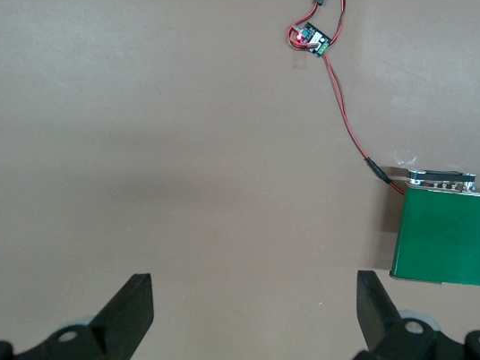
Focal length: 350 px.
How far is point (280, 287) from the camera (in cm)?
63.1
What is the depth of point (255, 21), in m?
0.56
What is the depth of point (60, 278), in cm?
62.7
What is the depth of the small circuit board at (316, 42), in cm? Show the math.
Actual span ≈ 4.9 cm
Edge pixels: (301, 30), (325, 49)
Apparent span = sqrt((325 - 301)^2 + (49 - 30)^2) = 31 px
Distance = focal length * actual span / apparent span = 350 * 4.9 / 31 = 55.3 cm
